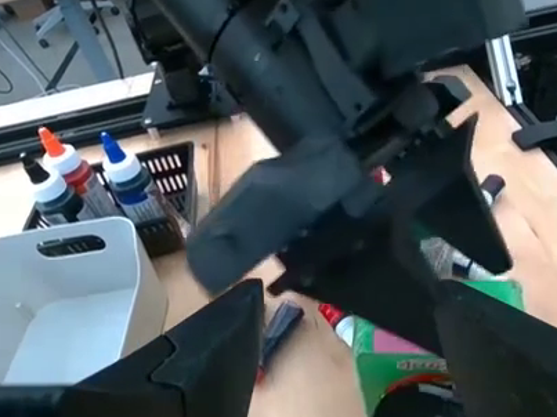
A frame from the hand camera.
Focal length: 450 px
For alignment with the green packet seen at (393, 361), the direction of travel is right.
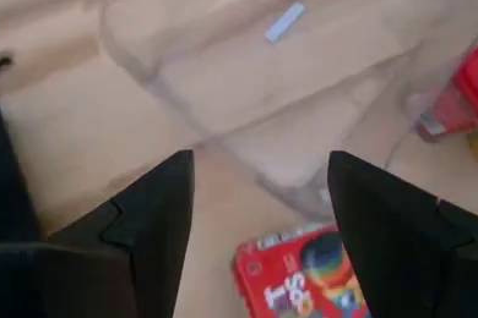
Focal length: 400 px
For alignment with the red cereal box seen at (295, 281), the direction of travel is right.
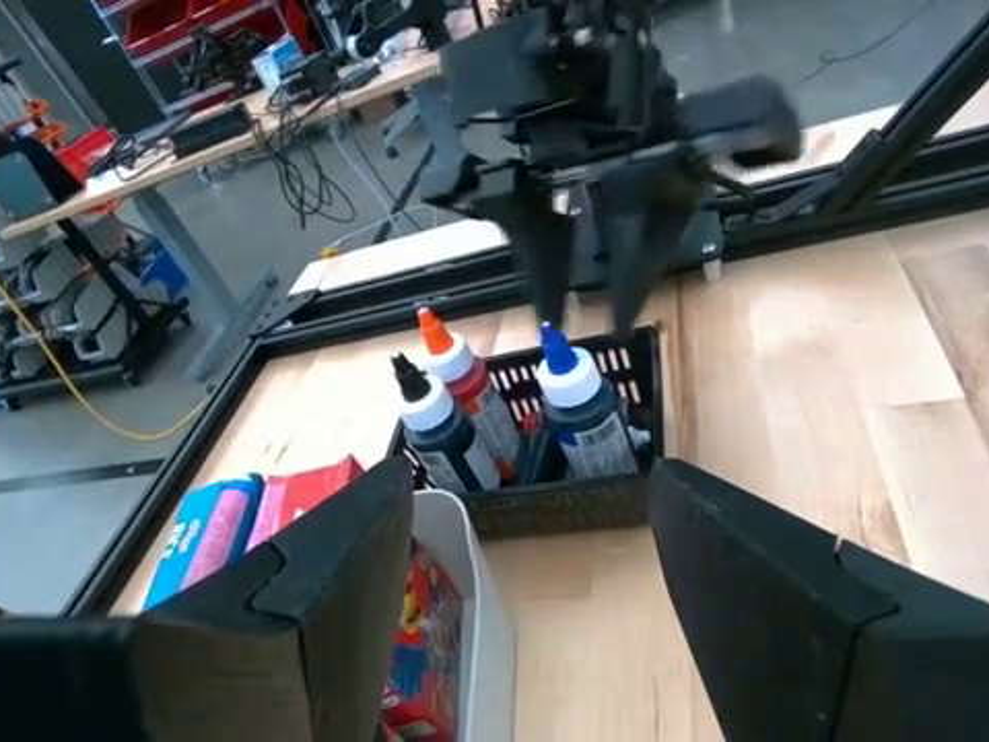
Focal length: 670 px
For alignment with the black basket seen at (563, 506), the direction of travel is right.
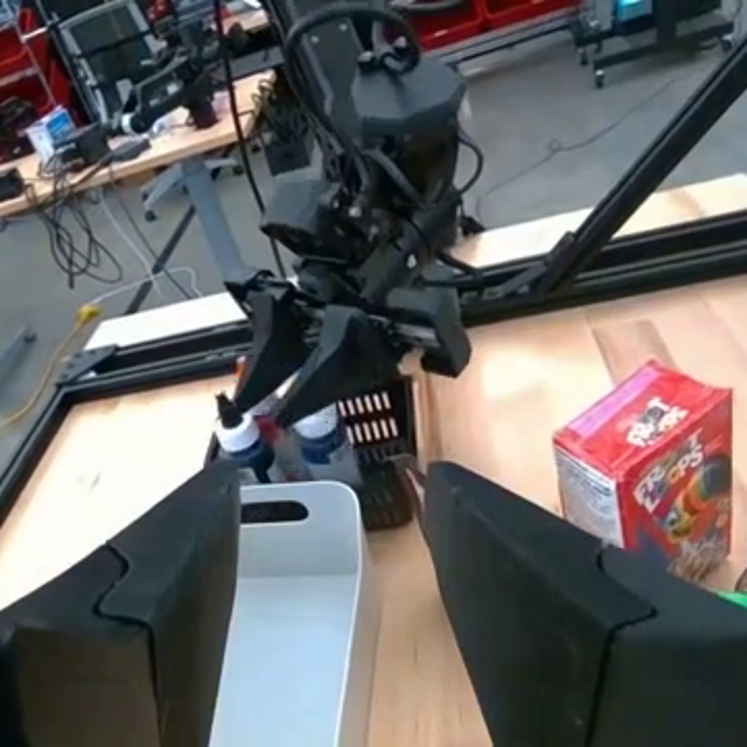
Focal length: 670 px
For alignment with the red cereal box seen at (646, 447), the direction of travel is right.
